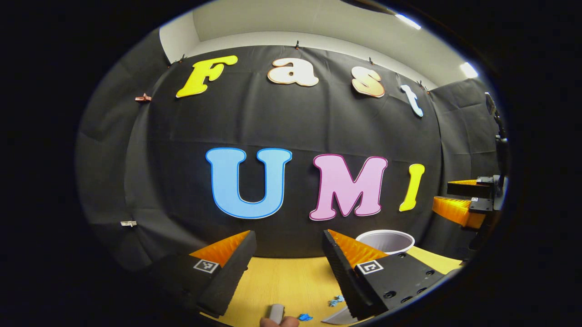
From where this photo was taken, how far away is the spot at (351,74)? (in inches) 20.2 in
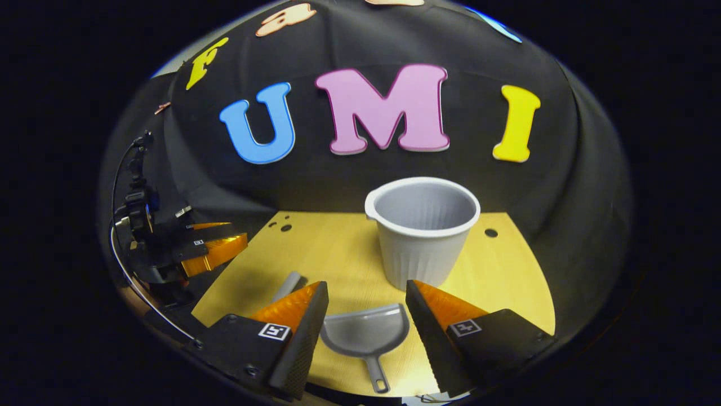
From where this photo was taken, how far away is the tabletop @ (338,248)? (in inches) 21.4 in
